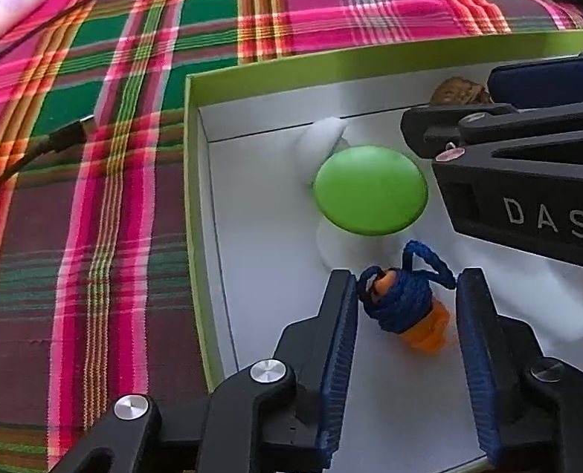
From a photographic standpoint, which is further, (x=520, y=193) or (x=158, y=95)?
(x=158, y=95)

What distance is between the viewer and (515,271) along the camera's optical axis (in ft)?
0.464

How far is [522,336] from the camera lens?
0.280ft

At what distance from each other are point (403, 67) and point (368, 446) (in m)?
0.139

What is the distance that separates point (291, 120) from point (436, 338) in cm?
10.5

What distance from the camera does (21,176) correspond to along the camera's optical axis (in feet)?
0.614

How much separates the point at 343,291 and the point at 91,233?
109 mm

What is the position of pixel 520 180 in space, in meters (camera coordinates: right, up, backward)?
(0.039, 0.009, -0.071)

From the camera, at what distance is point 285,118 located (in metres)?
0.181

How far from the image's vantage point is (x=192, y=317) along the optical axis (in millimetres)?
145

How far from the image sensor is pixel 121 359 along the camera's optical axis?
0.457 feet

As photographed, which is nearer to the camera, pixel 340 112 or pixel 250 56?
pixel 340 112

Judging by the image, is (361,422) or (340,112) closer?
(361,422)

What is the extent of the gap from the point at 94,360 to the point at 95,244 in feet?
0.149

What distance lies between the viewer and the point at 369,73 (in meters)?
0.169

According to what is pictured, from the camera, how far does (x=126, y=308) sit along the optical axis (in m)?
0.149

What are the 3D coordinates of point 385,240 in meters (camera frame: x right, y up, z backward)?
(0.031, -0.002, -0.151)
